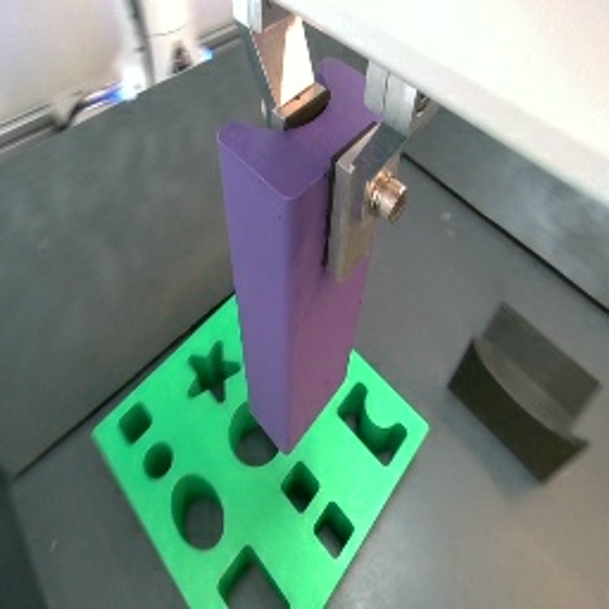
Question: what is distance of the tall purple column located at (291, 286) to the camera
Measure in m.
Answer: 0.139

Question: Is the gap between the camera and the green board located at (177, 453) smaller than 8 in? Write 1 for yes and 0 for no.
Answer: 0

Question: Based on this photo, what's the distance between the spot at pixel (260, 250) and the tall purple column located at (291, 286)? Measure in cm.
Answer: 1.5

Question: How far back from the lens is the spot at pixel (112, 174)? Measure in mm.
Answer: 610

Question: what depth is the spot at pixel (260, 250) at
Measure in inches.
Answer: 5.5

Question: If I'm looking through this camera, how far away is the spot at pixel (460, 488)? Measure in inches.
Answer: 15.1

